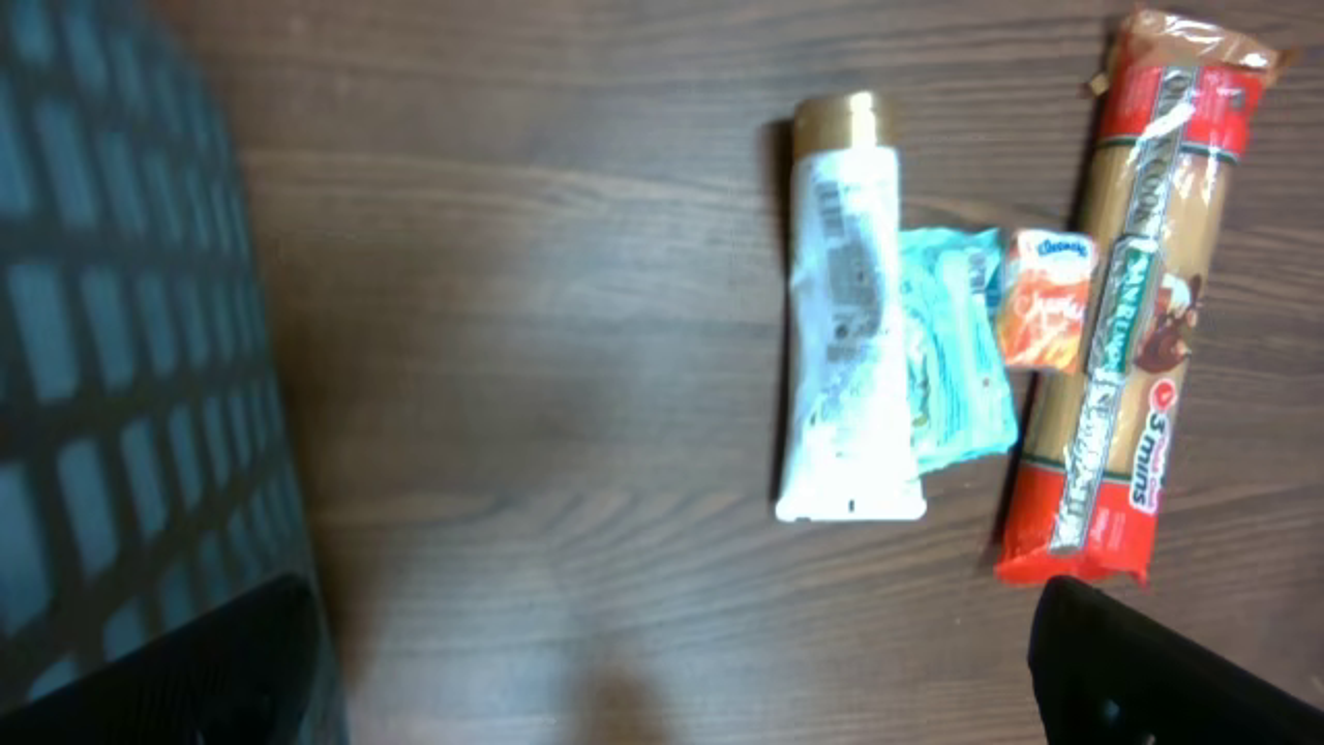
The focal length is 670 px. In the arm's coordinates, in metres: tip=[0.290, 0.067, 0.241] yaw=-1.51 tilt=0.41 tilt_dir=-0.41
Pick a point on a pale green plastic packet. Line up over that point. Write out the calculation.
Pale green plastic packet: pixel (963, 406)
Going straight down, the gripper lands at: (566, 394)
Offset right in the picture ≈ 0.202 m
Offset up in the picture ≈ -0.005 m
Picture right, in the arm's axes = (cos(yaw), sin(yaw)) = (cos(-1.51), sin(-1.51)) = (0.061, -0.998)
Picture up, in the arm's axes = (-sin(yaw), cos(yaw)) = (0.998, 0.061)
Move = offset right · picture right + offset up · picture up = 0.202 · (0.061, -0.998) + (-0.005) · (0.998, 0.061) = (0.007, -0.202) m
Target = tip + move = (0.290, 0.067) + (0.007, -0.202) = (0.297, -0.135) m
Distance to move = √(0.007² + (-0.202)²) = 0.202 m
Lined up already (within 0.02 m)? 0.202 ≥ 0.02, so no
